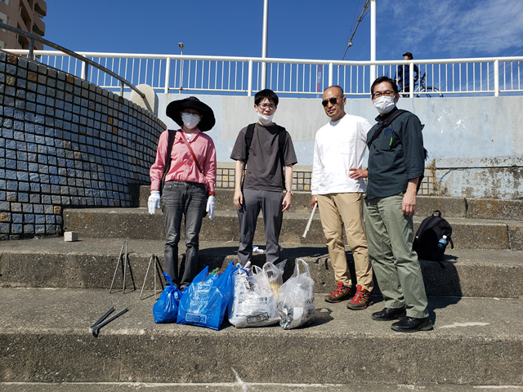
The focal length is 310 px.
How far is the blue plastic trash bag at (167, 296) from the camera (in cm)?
223.8
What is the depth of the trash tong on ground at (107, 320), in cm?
218.1
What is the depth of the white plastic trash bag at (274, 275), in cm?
248.4
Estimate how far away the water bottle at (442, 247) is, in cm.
306.2
